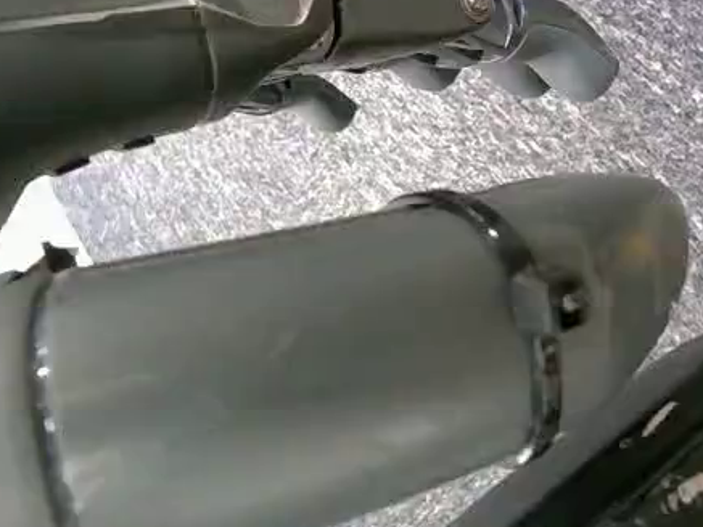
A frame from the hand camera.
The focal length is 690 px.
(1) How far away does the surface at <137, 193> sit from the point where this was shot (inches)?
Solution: 44
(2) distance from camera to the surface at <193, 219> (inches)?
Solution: 40
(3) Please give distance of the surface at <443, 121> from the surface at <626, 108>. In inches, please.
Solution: 8
